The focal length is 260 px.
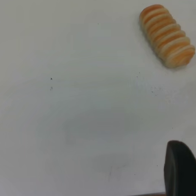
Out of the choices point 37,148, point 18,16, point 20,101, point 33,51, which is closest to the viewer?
point 37,148

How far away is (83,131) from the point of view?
448 millimetres

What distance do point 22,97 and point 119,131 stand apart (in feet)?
0.628

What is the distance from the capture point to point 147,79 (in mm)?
489

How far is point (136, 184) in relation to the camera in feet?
1.324

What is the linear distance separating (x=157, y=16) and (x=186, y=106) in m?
0.184

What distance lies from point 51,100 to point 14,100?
0.069m

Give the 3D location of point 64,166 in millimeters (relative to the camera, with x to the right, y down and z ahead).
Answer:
(-55, 113, 423)

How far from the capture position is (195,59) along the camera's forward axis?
504mm

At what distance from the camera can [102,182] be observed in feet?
1.339

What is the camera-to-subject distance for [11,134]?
45.4cm

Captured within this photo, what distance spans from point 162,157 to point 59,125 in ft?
0.599

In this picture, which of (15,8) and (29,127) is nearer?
(29,127)

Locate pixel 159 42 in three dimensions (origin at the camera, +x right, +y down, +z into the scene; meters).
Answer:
(0.116, -0.103, 0.488)

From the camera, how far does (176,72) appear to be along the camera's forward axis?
49.3 centimetres

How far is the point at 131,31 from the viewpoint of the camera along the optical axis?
0.543m

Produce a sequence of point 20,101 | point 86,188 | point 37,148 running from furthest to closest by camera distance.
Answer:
point 20,101 > point 37,148 > point 86,188

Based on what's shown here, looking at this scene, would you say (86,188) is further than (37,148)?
No

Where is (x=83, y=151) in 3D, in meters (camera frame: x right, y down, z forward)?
(-0.025, 0.090, 0.432)

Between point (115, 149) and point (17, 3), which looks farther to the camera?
point (17, 3)

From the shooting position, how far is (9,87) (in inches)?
19.60

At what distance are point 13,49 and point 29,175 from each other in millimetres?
262

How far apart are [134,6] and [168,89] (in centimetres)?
21.6
